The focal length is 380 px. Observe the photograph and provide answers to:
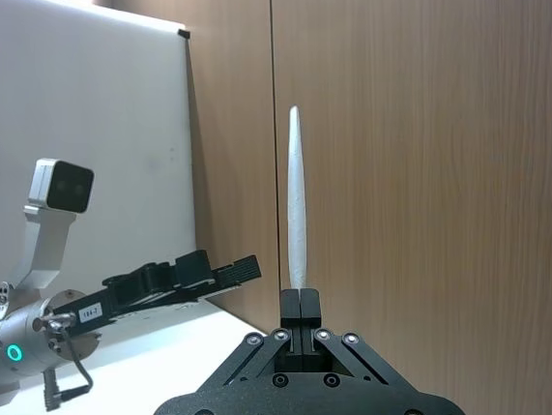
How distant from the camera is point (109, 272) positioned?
85.6 centimetres

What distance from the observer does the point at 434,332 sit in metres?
0.46

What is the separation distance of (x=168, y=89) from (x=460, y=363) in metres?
0.81

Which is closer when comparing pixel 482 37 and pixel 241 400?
pixel 241 400

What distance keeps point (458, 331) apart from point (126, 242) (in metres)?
0.71

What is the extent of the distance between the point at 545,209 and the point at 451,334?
17.7 centimetres

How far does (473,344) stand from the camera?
0.42 meters

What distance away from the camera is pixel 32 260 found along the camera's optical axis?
12.11 inches

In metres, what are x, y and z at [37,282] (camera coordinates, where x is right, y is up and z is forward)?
(-0.203, -0.064, 0.318)

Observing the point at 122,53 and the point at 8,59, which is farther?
the point at 122,53

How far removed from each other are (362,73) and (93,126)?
585mm

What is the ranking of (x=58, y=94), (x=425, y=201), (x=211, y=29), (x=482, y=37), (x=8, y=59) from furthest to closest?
1. (x=211, y=29)
2. (x=58, y=94)
3. (x=8, y=59)
4. (x=425, y=201)
5. (x=482, y=37)

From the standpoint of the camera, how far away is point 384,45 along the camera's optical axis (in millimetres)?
482

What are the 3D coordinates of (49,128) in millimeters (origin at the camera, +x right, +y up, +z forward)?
(-453, 159, 754)

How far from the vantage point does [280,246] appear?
2.298 ft

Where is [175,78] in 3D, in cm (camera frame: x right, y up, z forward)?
(-24.3, 31.0, 91.6)

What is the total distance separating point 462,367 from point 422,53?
0.37 meters

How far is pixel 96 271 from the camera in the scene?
837 mm

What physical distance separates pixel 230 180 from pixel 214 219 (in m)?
0.12

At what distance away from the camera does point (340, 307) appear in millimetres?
588

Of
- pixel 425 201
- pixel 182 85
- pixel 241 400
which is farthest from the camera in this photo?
pixel 182 85

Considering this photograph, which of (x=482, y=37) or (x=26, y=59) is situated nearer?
(x=482, y=37)

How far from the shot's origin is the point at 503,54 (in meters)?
0.37
